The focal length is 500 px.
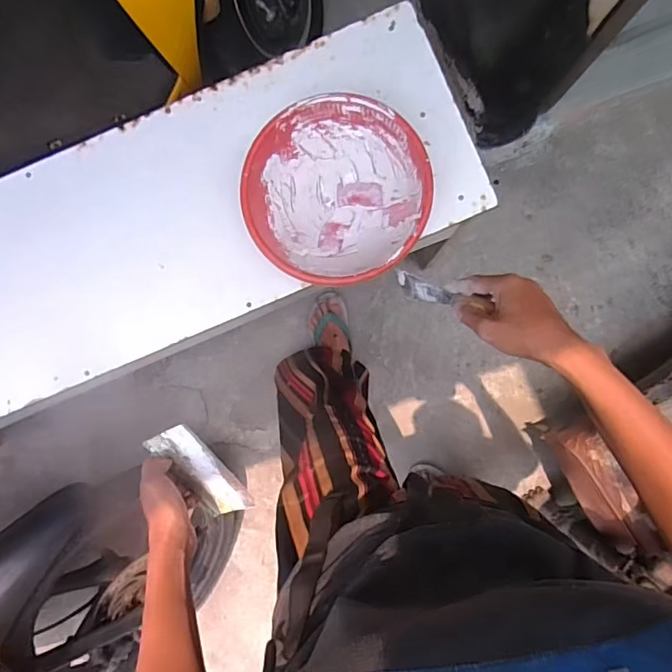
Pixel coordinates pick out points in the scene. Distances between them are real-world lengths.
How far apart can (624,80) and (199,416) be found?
1.280m

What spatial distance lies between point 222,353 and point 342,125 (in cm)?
69.9

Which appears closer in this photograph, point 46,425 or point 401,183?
point 401,183

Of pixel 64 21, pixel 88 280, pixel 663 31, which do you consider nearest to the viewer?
pixel 88 280

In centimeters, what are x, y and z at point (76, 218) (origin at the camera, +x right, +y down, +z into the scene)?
(-40.0, -18.2, 77.7)

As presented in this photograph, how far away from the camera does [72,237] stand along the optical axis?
777 mm

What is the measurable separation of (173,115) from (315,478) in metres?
0.585

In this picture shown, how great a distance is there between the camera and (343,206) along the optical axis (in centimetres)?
76.4

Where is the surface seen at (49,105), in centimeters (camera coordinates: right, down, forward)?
(-54.9, -44.2, 96.3)

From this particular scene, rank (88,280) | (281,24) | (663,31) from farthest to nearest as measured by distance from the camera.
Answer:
(663,31)
(281,24)
(88,280)

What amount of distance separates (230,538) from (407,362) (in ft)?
1.998

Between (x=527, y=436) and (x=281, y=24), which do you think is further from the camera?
(x=527, y=436)

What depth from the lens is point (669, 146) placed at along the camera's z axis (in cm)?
119.1

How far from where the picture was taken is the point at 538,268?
124.1 centimetres

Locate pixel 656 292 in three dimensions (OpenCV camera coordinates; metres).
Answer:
(0.773, -0.106, 1.212)

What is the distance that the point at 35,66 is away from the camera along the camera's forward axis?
930 millimetres

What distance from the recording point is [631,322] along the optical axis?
47.68 inches

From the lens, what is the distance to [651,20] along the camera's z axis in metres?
1.139

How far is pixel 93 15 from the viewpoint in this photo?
89.5cm

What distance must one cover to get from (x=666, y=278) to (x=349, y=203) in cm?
89.8

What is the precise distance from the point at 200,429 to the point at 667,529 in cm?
108.1

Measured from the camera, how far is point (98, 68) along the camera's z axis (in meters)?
0.942

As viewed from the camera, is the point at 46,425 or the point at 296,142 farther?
the point at 46,425
